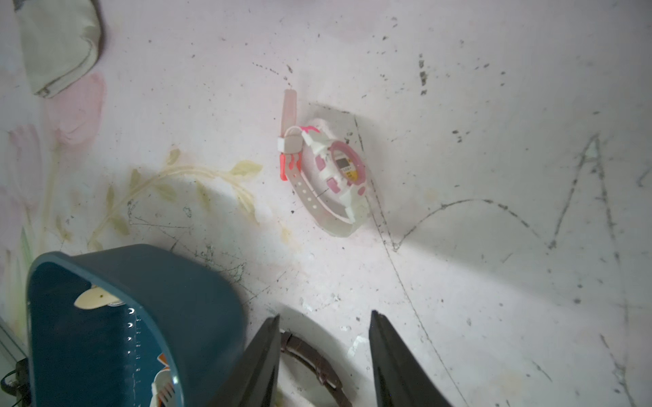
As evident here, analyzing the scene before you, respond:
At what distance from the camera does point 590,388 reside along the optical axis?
109 mm

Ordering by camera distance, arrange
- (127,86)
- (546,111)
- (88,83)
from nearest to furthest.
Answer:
(546,111)
(127,86)
(88,83)

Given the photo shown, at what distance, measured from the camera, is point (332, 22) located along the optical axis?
134 mm

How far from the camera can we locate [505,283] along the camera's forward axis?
117 millimetres

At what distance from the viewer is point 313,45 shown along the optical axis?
0.140 m

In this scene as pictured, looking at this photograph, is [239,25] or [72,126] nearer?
[239,25]

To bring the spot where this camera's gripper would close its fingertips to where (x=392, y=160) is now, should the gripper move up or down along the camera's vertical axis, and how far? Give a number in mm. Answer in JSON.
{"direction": "up", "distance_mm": 71}

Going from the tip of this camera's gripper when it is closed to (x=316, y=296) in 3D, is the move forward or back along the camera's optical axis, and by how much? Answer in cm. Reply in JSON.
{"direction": "forward", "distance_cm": 6.2}

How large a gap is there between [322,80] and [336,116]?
0.022 m

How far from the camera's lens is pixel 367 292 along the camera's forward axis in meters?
0.144

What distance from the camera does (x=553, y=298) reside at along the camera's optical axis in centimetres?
11.0

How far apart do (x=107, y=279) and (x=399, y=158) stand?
0.183m

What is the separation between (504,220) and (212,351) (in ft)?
0.579

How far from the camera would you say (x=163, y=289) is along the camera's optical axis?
14.3cm

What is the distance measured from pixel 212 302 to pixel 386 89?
0.169 metres

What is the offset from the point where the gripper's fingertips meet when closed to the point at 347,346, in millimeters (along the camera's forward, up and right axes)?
(57, -41, 16)

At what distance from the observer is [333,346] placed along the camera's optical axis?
15.6 centimetres

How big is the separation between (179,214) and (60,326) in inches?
4.85

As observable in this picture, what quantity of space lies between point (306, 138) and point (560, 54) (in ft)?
0.392

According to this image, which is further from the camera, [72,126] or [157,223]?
[72,126]

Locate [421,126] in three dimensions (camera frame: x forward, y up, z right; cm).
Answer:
(12.3, 3.7, 5.3)

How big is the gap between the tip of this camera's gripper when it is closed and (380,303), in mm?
59

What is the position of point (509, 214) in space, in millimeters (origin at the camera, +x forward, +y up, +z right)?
(113, -7, 93)

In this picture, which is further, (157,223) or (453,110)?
(157,223)

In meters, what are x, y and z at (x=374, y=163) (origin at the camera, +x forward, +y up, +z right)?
(0.134, 0.020, 0.030)

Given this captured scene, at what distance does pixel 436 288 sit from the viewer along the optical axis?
12.9 centimetres

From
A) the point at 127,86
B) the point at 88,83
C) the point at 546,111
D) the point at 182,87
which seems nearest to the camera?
the point at 546,111
